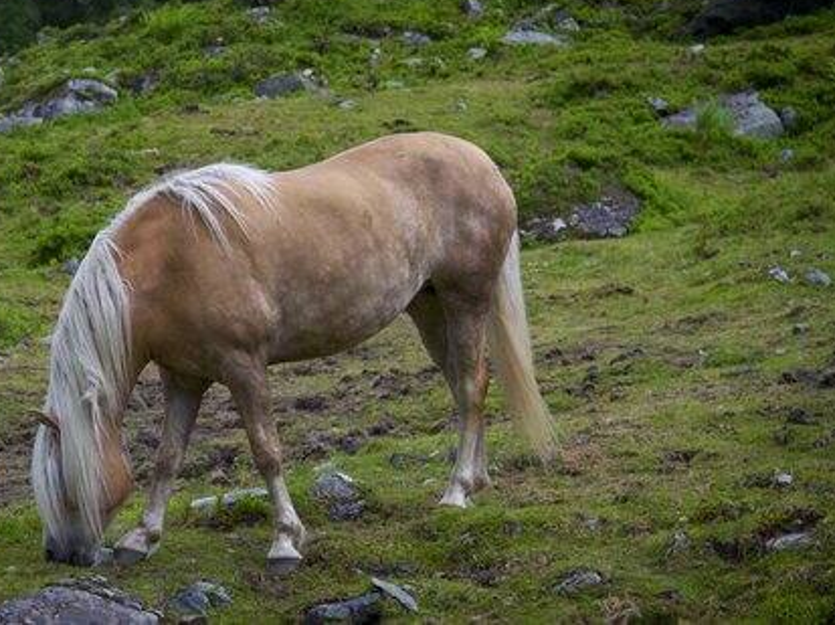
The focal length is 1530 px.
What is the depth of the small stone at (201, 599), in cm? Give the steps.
Edges: (174, 609), (224, 586)
Real size ≈ 27.2 cm
Size in the image = √((224 − 174)² + (609 − 586)²) = 55 px
Depth = focal length × real size / size in the image = 1530 × 27.2 / 55 = 756.7 cm
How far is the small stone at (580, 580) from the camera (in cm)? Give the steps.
Edges: (554, 590), (603, 575)
Real size ≈ 24.9 cm
Size in the image = √((603 − 554)² + (590 − 575)²) = 51 px
Depth = focal length × real size / size in the image = 1530 × 24.9 / 51 = 747.0 cm
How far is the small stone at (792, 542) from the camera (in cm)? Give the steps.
Edges: (765, 544), (813, 538)
Real size ≈ 23.4 cm
Size in the image = √((813 − 765)² + (544 − 538)²) = 48 px
Depth = focal length × real size / size in the image = 1530 × 23.4 / 48 = 745.9 cm
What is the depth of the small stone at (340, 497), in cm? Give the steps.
Edges: (314, 493), (362, 493)
Real size ≈ 28.1 cm
Size in the image = 362 − 314 = 48 px
Depth = focal length × real size / size in the image = 1530 × 28.1 / 48 = 895.7 cm
